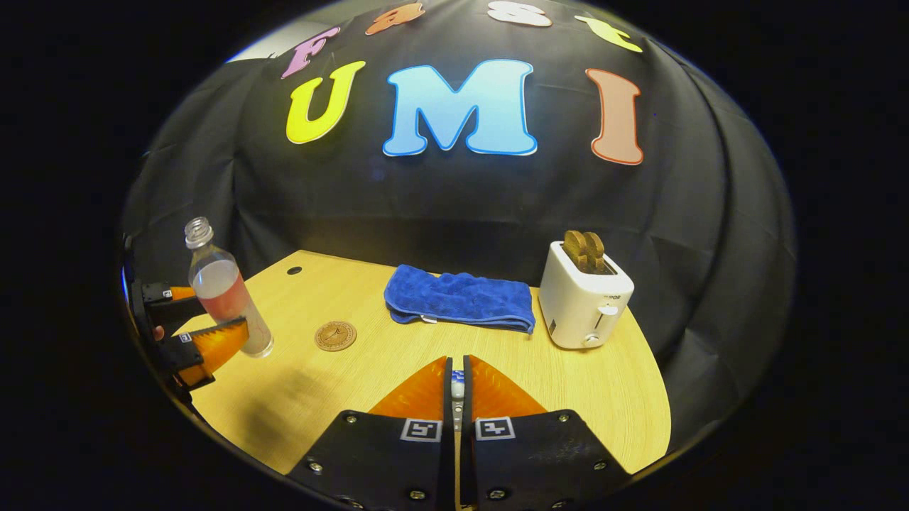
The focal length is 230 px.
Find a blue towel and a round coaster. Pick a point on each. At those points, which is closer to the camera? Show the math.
Blue towel: at (462, 299), depth ≈ 48.3 cm
Round coaster: at (336, 334), depth ≈ 39.7 cm
Compare the depths: 39.7 < 48.3
Closer to the camera: round coaster
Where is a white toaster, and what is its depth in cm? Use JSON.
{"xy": [582, 297], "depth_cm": 31.5}
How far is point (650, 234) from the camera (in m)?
0.433
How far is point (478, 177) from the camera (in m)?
0.482
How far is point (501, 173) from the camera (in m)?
0.466
